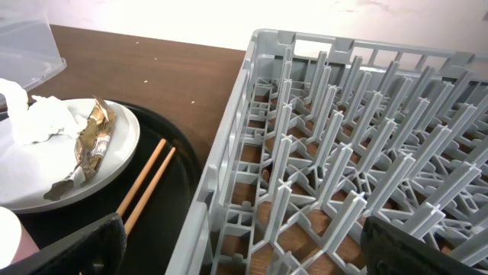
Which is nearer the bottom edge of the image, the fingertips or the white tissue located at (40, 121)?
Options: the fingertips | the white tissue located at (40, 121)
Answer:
the fingertips
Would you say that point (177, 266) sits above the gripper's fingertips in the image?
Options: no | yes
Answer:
no
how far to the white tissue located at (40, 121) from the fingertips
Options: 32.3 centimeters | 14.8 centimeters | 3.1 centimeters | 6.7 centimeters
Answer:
32.3 centimeters
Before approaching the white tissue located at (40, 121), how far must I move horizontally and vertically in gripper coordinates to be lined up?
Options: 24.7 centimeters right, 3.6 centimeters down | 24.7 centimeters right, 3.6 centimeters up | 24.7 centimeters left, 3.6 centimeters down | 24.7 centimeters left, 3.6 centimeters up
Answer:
24.7 centimeters left, 3.6 centimeters down
